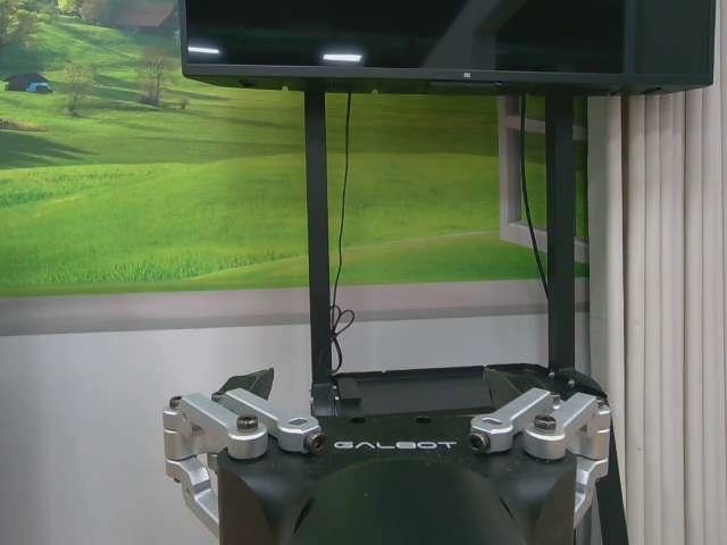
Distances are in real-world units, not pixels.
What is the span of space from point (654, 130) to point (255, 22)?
32.33 inches

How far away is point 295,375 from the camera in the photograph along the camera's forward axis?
1.029m

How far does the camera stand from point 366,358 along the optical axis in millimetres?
1038

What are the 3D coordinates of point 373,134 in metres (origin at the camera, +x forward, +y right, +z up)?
(1.013, 0.034, 0.323)

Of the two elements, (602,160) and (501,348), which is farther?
(501,348)

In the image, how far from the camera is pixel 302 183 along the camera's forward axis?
1008 millimetres

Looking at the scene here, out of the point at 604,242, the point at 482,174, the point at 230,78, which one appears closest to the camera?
the point at 230,78

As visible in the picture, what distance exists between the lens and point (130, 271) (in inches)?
38.90

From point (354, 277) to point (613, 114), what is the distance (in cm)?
65.5

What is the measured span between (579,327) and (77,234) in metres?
1.177

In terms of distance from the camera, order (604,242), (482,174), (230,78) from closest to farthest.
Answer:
1. (230,78)
2. (604,242)
3. (482,174)

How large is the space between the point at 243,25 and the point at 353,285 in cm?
55.8

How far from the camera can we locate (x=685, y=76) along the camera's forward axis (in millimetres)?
828

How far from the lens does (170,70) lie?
97.5 centimetres

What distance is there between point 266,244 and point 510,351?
0.628 meters

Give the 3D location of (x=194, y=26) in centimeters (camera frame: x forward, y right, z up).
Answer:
(72.0, -26.7, 40.8)

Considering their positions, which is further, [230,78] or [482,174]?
[482,174]

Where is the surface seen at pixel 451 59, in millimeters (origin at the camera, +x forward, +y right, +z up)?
(777, 164, 381)

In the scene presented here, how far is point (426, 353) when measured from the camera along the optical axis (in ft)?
3.437

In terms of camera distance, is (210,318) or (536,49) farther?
(210,318)

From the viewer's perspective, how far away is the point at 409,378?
94.8 centimetres

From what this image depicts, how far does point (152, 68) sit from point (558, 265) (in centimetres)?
98.1

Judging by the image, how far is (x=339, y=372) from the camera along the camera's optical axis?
102.9 centimetres
